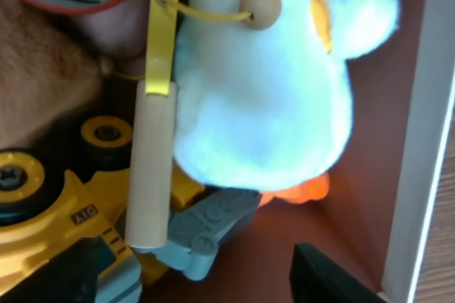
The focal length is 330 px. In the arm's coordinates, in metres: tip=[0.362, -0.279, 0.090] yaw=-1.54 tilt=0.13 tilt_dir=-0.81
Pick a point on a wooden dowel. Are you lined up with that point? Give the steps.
Wooden dowel: at (146, 173)
Going straight down, the gripper lands at: (184, 182)
Gap right in the image ≈ -0.015 m
Gap up in the image ≈ 0.014 m
Image right, in the arm's axes = (cos(yaw), sin(yaw)) = (cos(-1.54), sin(-1.54)) = (0.031, -1.000)
Image up, in the arm's axes = (-sin(yaw), cos(yaw)) = (1.000, 0.031)
Move = gap right × image right + gap up × image up = -0.015 × (0.031, -1.000) + 0.014 × (1.000, 0.031) = (0.014, 0.015) m
New position = tip + move = (0.362, -0.279) + (0.014, 0.015) = (0.376, -0.264) m
Distance to move = √(0.014² + 0.015²) = 0.021 m
Lined up (within 0.02 m)? 0.021 ≥ 0.02, so no
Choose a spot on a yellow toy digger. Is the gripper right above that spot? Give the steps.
Yellow toy digger: at (22, 223)
Going straight down, the gripper lands at: (184, 182)
Gap right in the image ≈ -0.054 m
Gap up in the image ≈ 0.002 m
Image right, in the arm's axes = (cos(yaw), sin(yaw)) = (cos(-1.54), sin(-1.54)) = (0.031, -1.000)
Image up, in the arm's axes = (-sin(yaw), cos(yaw)) = (1.000, 0.031)
Move = gap right × image right + gap up × image up = -0.054 × (0.031, -1.000) + 0.002 × (1.000, 0.031) = (0.000, 0.054) m
New position = tip + move = (0.362, -0.279) + (0.000, 0.054) = (0.362, -0.225) m
Distance to move = √(0.000² + 0.054²) = 0.054 m
Lined up (within 0.02 m)? 0.054 ≥ 0.02, so no
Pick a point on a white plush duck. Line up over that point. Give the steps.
White plush duck: at (256, 85)
Going straight down, the gripper lands at: (184, 182)
Gap right in the image ≈ 0.020 m
Gap up in the image ≈ 0.043 m
Image right, in the arm's axes = (cos(yaw), sin(yaw)) = (cos(-1.54), sin(-1.54)) = (0.031, -1.000)
Image up, in the arm's axes = (-sin(yaw), cos(yaw)) = (1.000, 0.031)
Move = gap right × image right + gap up × image up = 0.020 × (0.031, -1.000) + 0.043 × (1.000, 0.031) = (0.044, -0.019) m
New position = tip + move = (0.362, -0.279) + (0.044, -0.019) = (0.406, -0.298) m
Distance to move = √(0.044² + (-0.019)²) = 0.048 m
Already lined up (within 0.02 m)? 0.048 ≥ 0.02, so no
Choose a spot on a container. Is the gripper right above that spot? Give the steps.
Container: at (439, 106)
Going straight down, the gripper lands at: (184, 182)
Gap right in the image ≈ 0.069 m
Gap up in the image ≈ 0.041 m
Image right, in the arm's axes = (cos(yaw), sin(yaw)) = (cos(-1.54), sin(-1.54)) = (0.031, -1.000)
Image up, in the arm's axes = (-sin(yaw), cos(yaw)) = (1.000, 0.031)
Move = gap right × image right + gap up × image up = 0.069 × (0.031, -1.000) + 0.041 × (1.000, 0.031) = (0.043, -0.068) m
New position = tip + move = (0.362, -0.279) + (0.043, -0.068) = (0.405, -0.347) m
Distance to move = √(0.043² + (-0.068)²) = 0.080 m
Lined up (within 0.02 m)? 0.080 ≥ 0.02, so no
